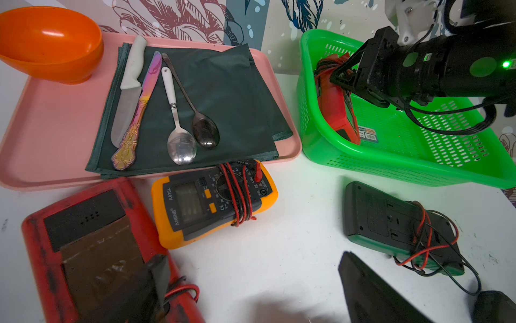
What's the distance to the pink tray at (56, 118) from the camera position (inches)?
9.4 inches, roughly.

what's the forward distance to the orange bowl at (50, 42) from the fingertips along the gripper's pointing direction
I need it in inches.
9.3 inches.

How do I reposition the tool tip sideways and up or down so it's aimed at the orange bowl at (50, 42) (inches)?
Roughly 11.4 inches to the left and 4.3 inches up.

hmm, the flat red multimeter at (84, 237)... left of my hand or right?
Pretty sure it's left.

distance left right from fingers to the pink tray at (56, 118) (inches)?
Close to 10.3 inches to the left.

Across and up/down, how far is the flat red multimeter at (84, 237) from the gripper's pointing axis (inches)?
Aligning the claw with the flat red multimeter at (84, 237) in the gripper's own frame takes 6.0 inches to the left and 1.7 inches down.

